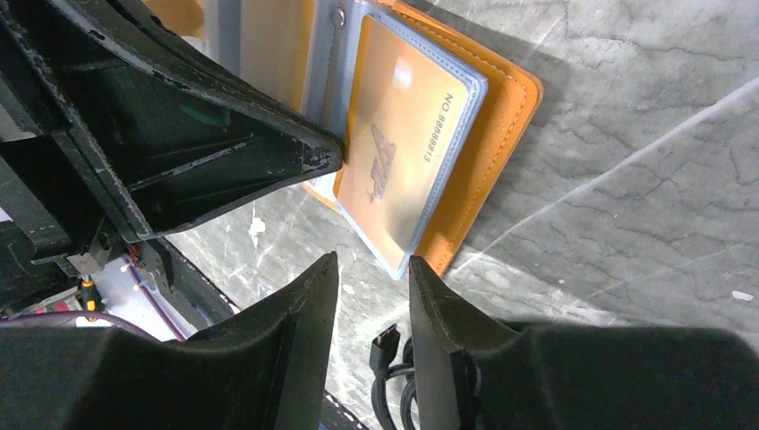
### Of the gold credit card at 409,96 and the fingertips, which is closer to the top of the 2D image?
The gold credit card at 409,96

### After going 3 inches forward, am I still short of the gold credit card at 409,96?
No

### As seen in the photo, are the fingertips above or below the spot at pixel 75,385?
Above

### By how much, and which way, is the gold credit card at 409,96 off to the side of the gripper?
Right by 1.3 centimeters

